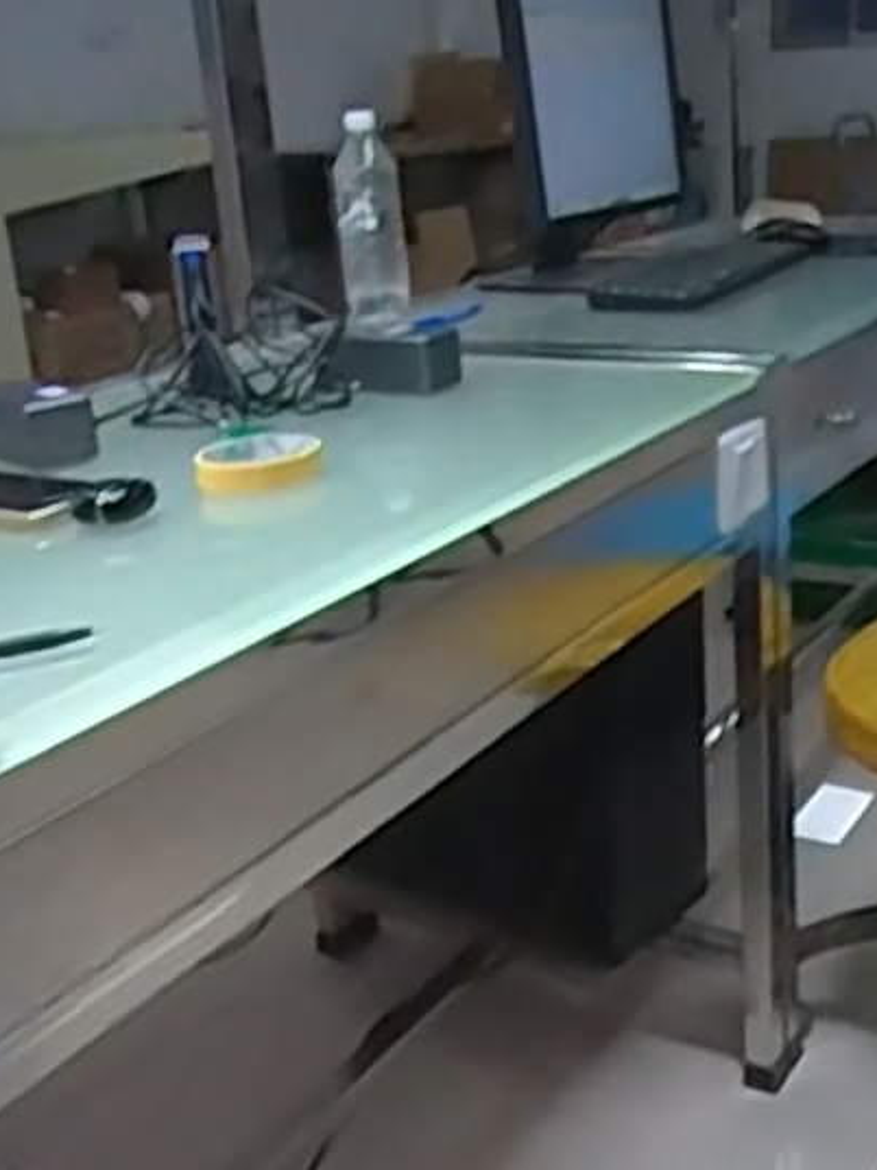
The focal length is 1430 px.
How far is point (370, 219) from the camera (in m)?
1.482
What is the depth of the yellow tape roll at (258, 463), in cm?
96.9
